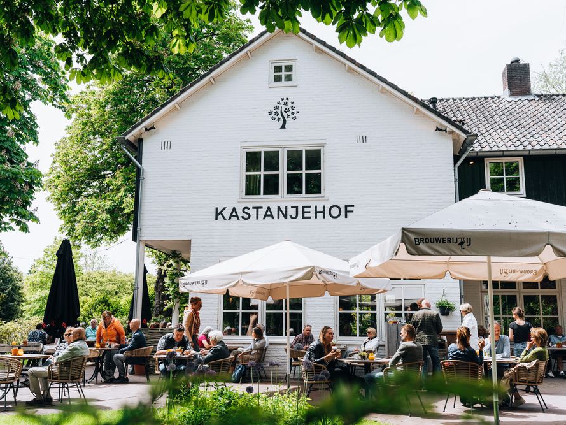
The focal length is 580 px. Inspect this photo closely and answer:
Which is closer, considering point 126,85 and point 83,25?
point 83,25

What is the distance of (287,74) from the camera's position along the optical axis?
15117 mm

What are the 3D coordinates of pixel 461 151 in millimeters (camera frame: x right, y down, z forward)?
(4725, -1603, 15214)

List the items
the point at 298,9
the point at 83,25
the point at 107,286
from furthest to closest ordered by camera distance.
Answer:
1. the point at 107,286
2. the point at 83,25
3. the point at 298,9

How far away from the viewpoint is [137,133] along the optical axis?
1510 cm

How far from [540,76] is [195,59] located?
17248mm

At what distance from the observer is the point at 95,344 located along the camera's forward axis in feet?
42.1

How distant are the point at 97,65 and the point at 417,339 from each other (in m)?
7.09

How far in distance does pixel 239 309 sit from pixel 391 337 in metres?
3.88

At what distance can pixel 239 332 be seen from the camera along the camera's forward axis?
547 inches

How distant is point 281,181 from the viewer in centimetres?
1448

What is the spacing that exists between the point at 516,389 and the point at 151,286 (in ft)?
103

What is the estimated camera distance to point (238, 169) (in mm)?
14640

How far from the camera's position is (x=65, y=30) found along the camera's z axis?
613 cm

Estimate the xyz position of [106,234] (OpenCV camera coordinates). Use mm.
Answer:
(-6823, 859, 22214)

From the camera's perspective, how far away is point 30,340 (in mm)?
12628

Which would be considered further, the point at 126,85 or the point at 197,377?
the point at 126,85

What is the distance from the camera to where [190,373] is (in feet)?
3.98

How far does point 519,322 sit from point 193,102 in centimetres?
953

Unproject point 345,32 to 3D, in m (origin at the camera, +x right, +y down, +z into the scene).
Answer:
(0.54, -1.56, 4.99)

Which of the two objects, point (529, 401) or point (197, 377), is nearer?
point (197, 377)

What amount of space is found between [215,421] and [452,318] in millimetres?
13280

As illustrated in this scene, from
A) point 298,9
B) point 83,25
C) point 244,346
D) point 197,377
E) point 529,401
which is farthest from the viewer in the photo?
point 244,346
